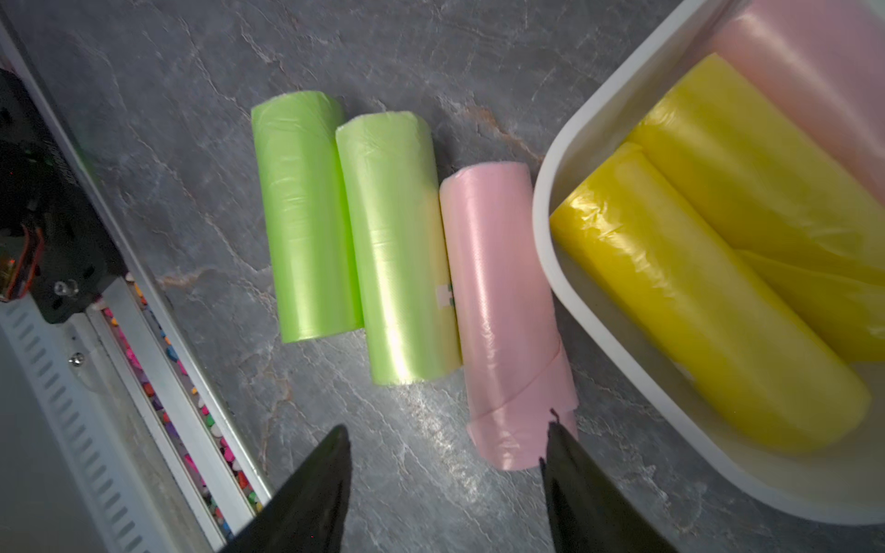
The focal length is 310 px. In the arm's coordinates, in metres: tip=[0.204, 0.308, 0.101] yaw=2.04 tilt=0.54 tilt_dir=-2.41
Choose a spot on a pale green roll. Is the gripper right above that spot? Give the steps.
Pale green roll: pixel (385, 146)
Spot straight below the gripper: (461, 394)
Error right in the picture ≈ -0.038 m
Error up in the picture ≈ 0.111 m
Picture right, in the arm's axes = (cos(yaw), sin(yaw)) = (cos(2.04), sin(2.04)) = (-0.452, 0.892)
Picture up, in the arm's axes = (-sin(yaw), cos(yaw)) = (-0.892, -0.452)
Move = error right * picture right + error up * picture up = -0.038 * (-0.452, 0.892) + 0.111 * (-0.892, -0.452) = (-0.082, -0.084) m
New position = tip + move = (0.204, 0.308) + (-0.082, -0.084) = (0.122, 0.224) m
Distance to move = sqrt((-0.082)^2 + (-0.084)^2) = 0.117 m
Lined up (within 0.02 m)? 0.117 >= 0.02, so no
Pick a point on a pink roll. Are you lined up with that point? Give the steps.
Pink roll: pixel (517, 371)
Spot straight below the gripper: (461, 394)
Error right in the picture ≈ 0.025 m
Error up in the picture ≈ 0.013 m
Picture right, in the arm's axes = (cos(yaw), sin(yaw)) = (cos(2.04), sin(2.04)) = (-0.452, 0.892)
Picture up, in the arm's axes = (-sin(yaw), cos(yaw)) = (-0.892, -0.452)
Move = error right * picture right + error up * picture up = 0.025 * (-0.452, 0.892) + 0.013 * (-0.892, -0.452) = (-0.023, 0.016) m
New position = tip + move = (0.204, 0.308) + (-0.023, 0.016) = (0.181, 0.324) m
Distance to move = sqrt((-0.023)^2 + 0.016^2) = 0.028 m
Lined up (within 0.02 m)? 0.028 >= 0.02, so no
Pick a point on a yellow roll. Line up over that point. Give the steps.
Yellow roll: pixel (766, 371)
Spot straight below the gripper: (461, 394)
Error right in the picture ≈ 0.116 m
Error up in the picture ≈ 0.017 m
Picture right, in the arm's axes = (cos(yaw), sin(yaw)) = (cos(2.04), sin(2.04)) = (-0.452, 0.892)
Picture up, in the arm's axes = (-sin(yaw), cos(yaw)) = (-0.892, -0.452)
Move = error right * picture right + error up * picture up = 0.116 * (-0.452, 0.892) + 0.017 * (-0.892, -0.452) = (-0.068, 0.096) m
New position = tip + move = (0.204, 0.308) + (-0.068, 0.096) = (0.136, 0.404) m
Distance to move = sqrt((-0.068)^2 + 0.096^2) = 0.118 m
Lined up before moving (within 0.02 m)? 0.118 >= 0.02, so no
